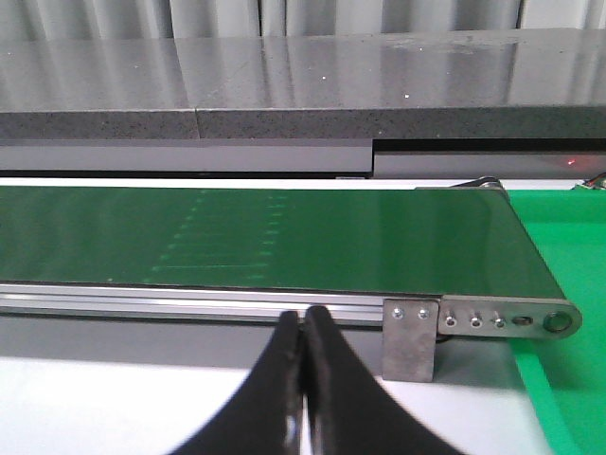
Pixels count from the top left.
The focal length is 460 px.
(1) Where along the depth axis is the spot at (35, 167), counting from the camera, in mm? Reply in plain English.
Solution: It's 664 millimeters away.
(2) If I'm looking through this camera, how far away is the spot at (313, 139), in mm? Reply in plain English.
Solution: It's 576 millimeters away.
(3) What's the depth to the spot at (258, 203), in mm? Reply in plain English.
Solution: 404 millimeters from the camera.
